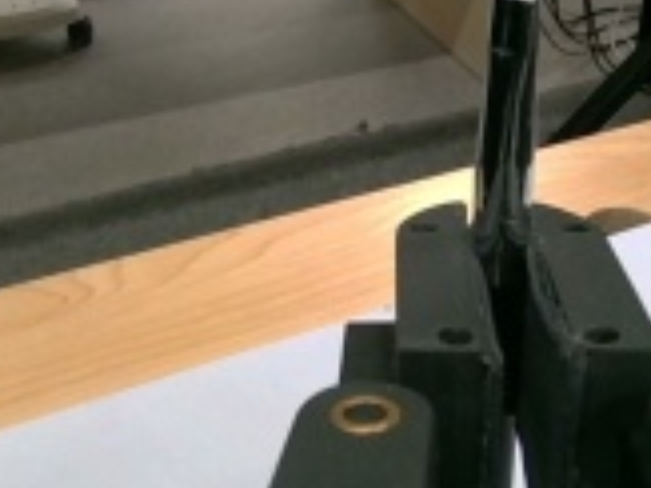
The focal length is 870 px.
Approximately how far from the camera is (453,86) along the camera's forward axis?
1.710 metres

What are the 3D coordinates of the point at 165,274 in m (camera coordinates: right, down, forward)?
(-0.072, 0.013, 0.403)

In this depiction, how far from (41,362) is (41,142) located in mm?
1260

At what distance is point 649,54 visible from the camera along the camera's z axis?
1397 mm

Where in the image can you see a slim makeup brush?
(505, 90)

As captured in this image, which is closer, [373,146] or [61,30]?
[373,146]

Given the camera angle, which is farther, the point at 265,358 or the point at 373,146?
the point at 373,146

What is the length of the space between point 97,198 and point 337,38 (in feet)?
2.255

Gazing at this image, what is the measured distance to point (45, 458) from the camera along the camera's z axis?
11.92 inches

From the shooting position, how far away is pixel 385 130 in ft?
5.214

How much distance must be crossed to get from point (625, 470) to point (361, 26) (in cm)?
189.6

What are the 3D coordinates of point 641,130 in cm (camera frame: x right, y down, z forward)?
(18.9, -6.8, 50.2)

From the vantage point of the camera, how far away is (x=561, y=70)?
69.91 inches

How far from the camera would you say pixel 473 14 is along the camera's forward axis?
1.699 meters

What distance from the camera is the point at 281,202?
55.95 inches

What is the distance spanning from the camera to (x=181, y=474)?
29.7cm

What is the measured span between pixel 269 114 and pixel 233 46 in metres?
0.283
